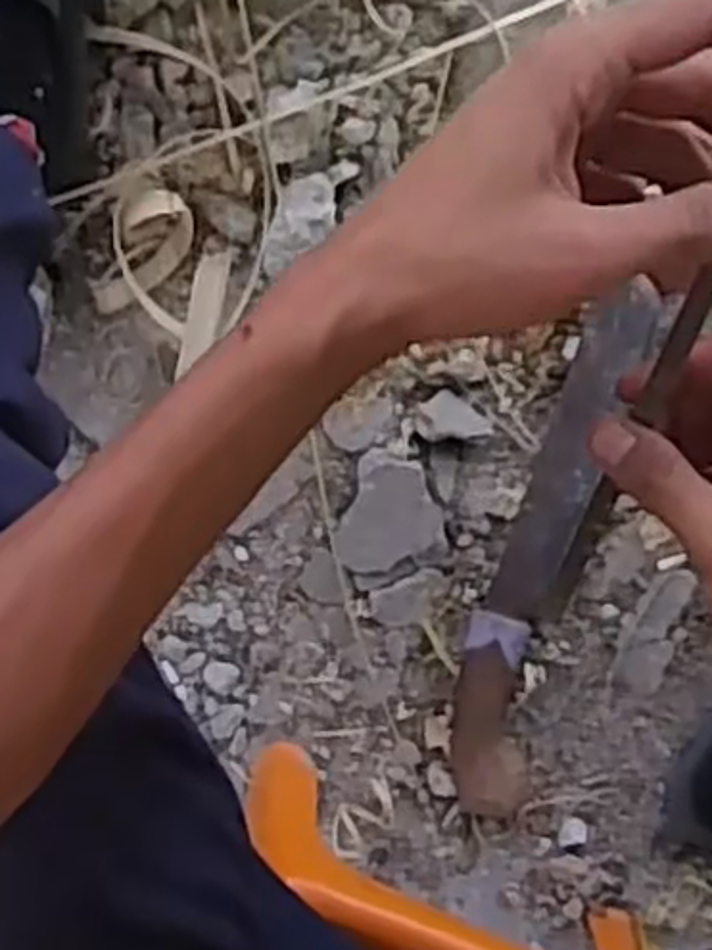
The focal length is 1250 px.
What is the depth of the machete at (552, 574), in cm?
91.0
